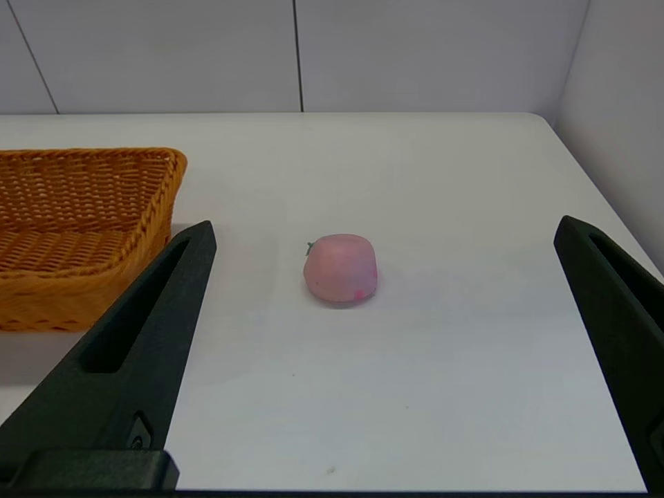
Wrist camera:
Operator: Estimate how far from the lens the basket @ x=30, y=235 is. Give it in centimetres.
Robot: Its depth is about 47.9cm.
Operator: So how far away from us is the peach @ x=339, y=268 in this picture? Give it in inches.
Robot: Depth: 15.0in.
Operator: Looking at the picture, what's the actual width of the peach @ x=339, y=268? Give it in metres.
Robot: It measures about 0.065m.
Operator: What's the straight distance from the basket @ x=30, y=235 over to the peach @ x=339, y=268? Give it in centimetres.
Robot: I'd say 34.8cm.
